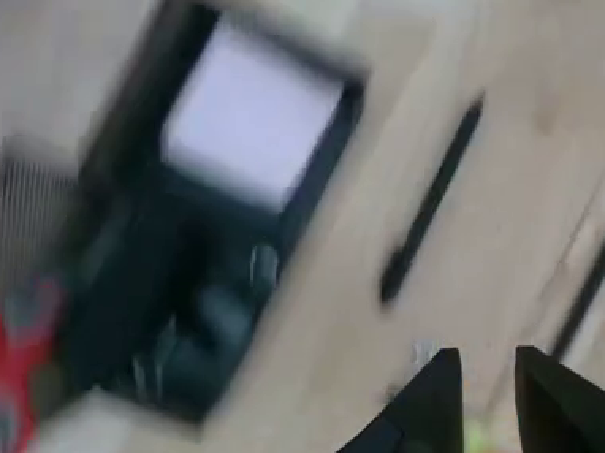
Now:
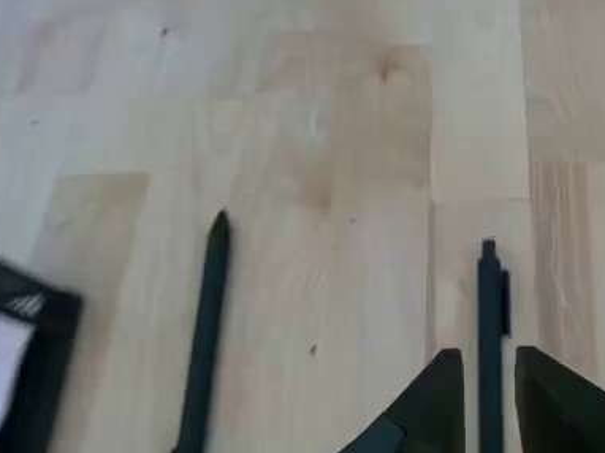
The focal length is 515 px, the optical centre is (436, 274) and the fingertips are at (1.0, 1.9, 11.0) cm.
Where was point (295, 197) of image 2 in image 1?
[529, 111]
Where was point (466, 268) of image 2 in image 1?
out of view
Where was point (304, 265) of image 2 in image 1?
[516, 164]
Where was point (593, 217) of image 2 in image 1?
out of view
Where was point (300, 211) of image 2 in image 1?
[527, 123]
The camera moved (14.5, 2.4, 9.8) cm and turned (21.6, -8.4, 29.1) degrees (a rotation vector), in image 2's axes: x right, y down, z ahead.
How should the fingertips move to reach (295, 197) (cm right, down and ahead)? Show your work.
Same point in image 1: (529, 111)
Lens distortion: small
With the camera's turn undone = (529, 111) rotated by (-21.6, 8.4, -29.1) degrees = (557, 259)
Shift in x = 557 − 295 = 262 px
Pixels from centre = 557 − 436 = 121 px
Depth = (focal length × move right − pixels from centre × move ahead) / shift = (515 × 14.5 − 121 × 9.8) / 262 = (7467.5 − 1185.8) / 262 = 6281.7 / 262 = 24.0 cm
Right of the camera = (x − centre x) × depth / focal length = (295 − 436) × 24.0 / 515 = -6.6 cm
Down from the camera = (y − centre y) × depth / focal length = (197 − 274) × 24.0 / 515 = -3.6 cm
Offset = (right, down, depth) − fingertips = (-6.6, -3.6, 24.0) − (1.0, 1.9, 11.0) = (-7.6, -5.5, 13.0) cm
Would closing now pinch that exact spot? no
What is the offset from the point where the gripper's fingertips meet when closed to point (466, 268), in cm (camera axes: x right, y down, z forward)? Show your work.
Same point in image 1: out of view, so can't triangulate
Estimated depth ≈ 22.2 cm
Right of the camera = (x − centre x) × depth / focal length = (466 − 436) × 22.2 / 515 = 1.3 cm
Down from the camera = (y − centre y) × depth / focal length = (268 − 274) × 22.2 / 515 = -0.3 cm
Offset = (right, down, depth) − fingertips = (1.3, -0.3, 22.2) − (1.0, 1.9, 11.0) = (0.3, -2.2, 11.2) cm
Would closing now pinch that exact spot? no
